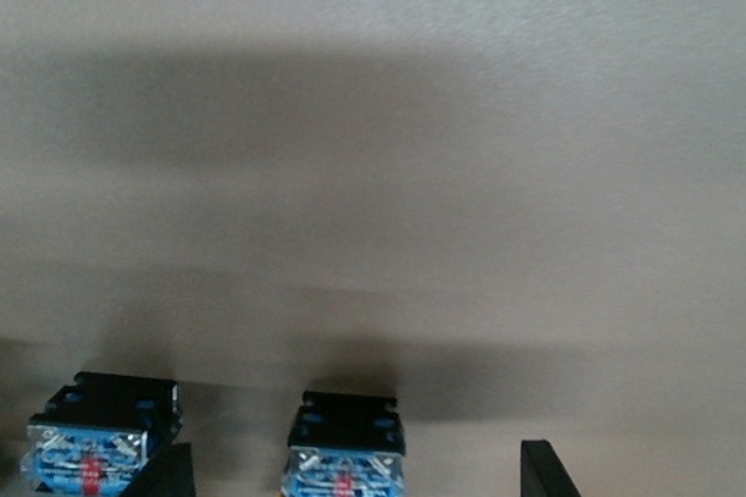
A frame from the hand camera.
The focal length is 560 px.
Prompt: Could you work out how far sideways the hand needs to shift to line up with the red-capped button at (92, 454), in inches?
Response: Maybe 3.1 inches to the left.

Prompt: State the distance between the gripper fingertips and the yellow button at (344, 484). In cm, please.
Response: About 1.2 centimeters from the yellow button at (344, 484).

